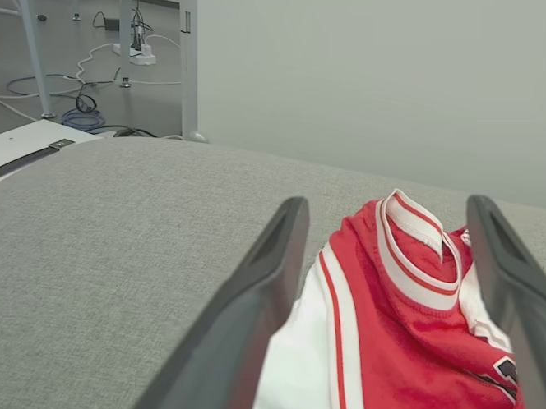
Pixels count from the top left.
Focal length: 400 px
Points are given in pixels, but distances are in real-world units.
Question: Could you work out the distance between point (131, 361) and point (1, 56)? Reply in plain English.
Answer: The vector from point (131, 361) to point (1, 56) has a length of 76.7 in.

Question: Of point (485, 379) and point (197, 296), which is a longer way from the camera? Reply in plain English.
Answer: Between point (197, 296) and point (485, 379), the one that lies farther from the camera is point (197, 296).

Question: What's the distance from my viewpoint to point (438, 347)? Reply in plain English.
Answer: Point (438, 347) has a depth from the camera of 9.2 in.

Question: Along the viewing direction, how far away is point (1, 56)? Reply in plain English.
Answer: Point (1, 56) sits 70.8 in from the camera.

Question: Estimate depth: point (131, 361). Reply in plain English.
Answer: From the viewpoint of this photo, point (131, 361) is 10.1 in away.

Question: Which is nearest the camera out of point (110, 248) and point (426, 66)? Reply in plain English.
Answer: Measured from the camera, the closer of point (110, 248) and point (426, 66) is point (110, 248).

Question: How far is point (426, 66) to point (110, 248)? Reply in plain English.
Answer: distance from point (426, 66) to point (110, 248) is roughly 19.9 in

